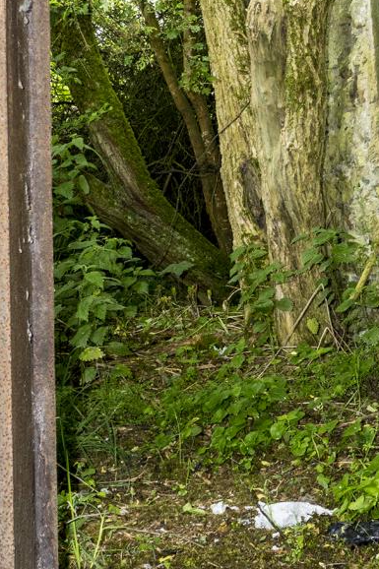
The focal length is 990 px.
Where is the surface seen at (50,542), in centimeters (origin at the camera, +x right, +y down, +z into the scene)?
(-35, 64, 256)

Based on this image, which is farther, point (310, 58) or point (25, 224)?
point (310, 58)

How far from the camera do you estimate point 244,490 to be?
13.7 feet

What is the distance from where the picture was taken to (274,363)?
5.95 m

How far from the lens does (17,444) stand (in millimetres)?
2281

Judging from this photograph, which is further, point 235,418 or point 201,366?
point 201,366

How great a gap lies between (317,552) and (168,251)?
5.04 meters

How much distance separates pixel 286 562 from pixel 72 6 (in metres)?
5.33

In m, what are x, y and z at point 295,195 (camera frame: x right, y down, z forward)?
(0.65, -0.55, 6.03)

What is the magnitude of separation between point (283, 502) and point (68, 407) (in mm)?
1526

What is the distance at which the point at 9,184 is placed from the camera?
2157 mm

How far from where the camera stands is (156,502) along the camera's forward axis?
4.07m

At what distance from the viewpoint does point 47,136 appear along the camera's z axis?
2.37m

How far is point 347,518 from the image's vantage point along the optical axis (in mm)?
3568

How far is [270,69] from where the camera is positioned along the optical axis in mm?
5969

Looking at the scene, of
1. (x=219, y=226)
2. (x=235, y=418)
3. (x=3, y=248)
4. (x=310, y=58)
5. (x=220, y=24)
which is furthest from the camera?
(x=219, y=226)

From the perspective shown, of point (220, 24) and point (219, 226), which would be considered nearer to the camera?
point (220, 24)

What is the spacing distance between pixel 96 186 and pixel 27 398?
5.92m

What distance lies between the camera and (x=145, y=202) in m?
8.39

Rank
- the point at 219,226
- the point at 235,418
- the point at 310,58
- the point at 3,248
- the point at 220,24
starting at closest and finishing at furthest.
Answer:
1. the point at 3,248
2. the point at 235,418
3. the point at 310,58
4. the point at 220,24
5. the point at 219,226

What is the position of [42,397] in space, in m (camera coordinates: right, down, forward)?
(-0.36, 0.27, 2.45)

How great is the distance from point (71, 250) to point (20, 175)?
406 centimetres

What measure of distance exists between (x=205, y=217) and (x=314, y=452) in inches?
222
